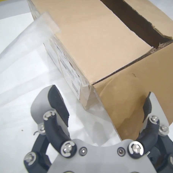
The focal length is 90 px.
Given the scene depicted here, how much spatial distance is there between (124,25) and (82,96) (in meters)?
0.142

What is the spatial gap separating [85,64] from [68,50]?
29 millimetres

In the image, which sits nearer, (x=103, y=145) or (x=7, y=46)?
(x=7, y=46)

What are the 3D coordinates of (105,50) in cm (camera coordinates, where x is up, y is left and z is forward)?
(4.9, -2.5, 11.9)

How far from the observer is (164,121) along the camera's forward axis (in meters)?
0.072

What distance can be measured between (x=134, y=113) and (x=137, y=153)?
72 millimetres

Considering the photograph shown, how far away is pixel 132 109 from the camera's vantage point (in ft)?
0.363

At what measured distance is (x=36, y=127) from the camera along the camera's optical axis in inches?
8.87

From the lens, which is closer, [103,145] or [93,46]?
[93,46]

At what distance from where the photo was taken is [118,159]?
4.9 centimetres

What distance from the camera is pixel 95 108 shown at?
0.251 metres

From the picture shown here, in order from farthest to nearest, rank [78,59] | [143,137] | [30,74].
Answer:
[30,74] > [78,59] > [143,137]

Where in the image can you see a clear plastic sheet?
[35,37]

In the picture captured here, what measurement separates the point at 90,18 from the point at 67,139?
0.551ft

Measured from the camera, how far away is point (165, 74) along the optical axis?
132mm

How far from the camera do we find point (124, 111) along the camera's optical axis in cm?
10.7

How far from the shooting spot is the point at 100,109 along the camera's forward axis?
0.251 meters

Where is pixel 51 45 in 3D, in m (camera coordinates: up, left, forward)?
(0.079, 0.067, 0.187)
